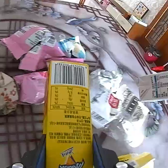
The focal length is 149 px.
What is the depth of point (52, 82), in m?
0.120
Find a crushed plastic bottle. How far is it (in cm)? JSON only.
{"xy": [119, 104], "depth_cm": 25.2}
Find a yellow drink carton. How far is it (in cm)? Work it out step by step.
Pixel: (67, 118)
Opposite edges: (45, 139), (93, 138)
Size in the image = √((93 − 45)² + (139 − 138)²) = 48 px
Actual size ≈ 3.6 cm
Distance = focal length × actual size ÷ size in the image = 149 × 3.6 ÷ 48 = 11.2 cm
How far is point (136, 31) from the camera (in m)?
2.331
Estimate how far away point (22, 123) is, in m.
0.231
